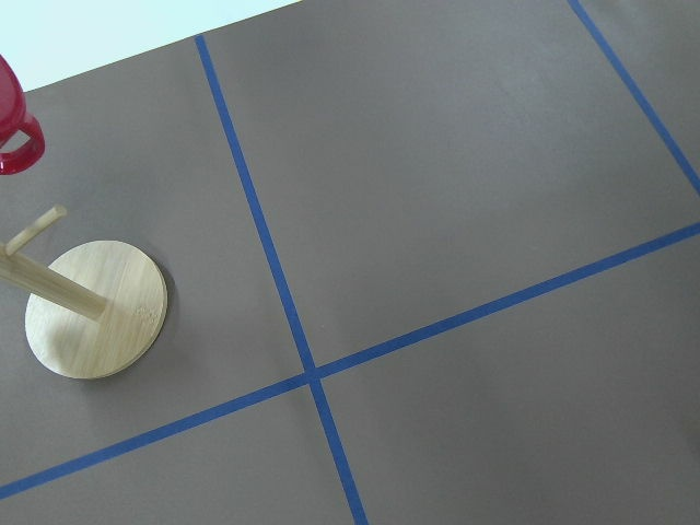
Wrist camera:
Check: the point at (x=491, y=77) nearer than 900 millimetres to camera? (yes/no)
yes
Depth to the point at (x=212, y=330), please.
457 millimetres
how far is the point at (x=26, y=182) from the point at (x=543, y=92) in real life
535 millimetres
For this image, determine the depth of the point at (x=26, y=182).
517 millimetres
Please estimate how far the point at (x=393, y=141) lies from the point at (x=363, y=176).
49 millimetres
